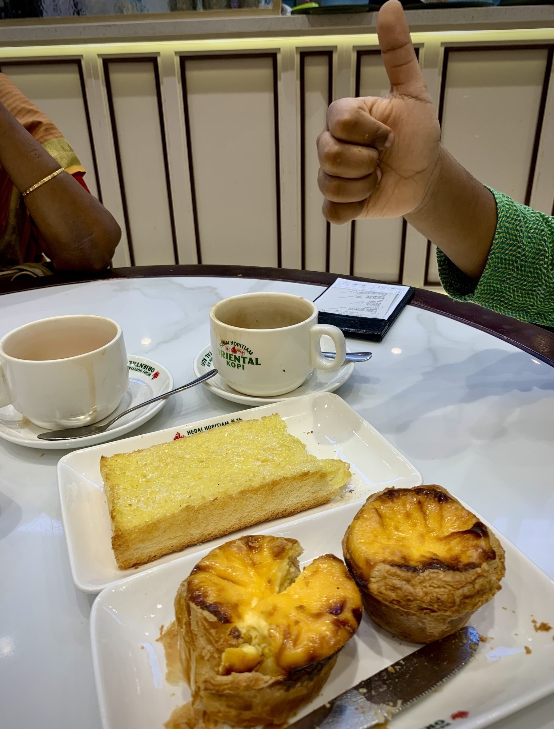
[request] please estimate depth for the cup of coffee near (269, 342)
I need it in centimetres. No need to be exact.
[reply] 51 cm
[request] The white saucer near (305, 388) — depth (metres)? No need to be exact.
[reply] 0.55 m
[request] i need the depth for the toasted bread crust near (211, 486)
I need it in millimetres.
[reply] 416 mm
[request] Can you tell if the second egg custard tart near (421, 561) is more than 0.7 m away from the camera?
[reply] nope
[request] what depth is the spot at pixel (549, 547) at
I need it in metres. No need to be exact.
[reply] 0.39 m
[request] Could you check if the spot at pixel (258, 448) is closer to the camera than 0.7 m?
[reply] yep
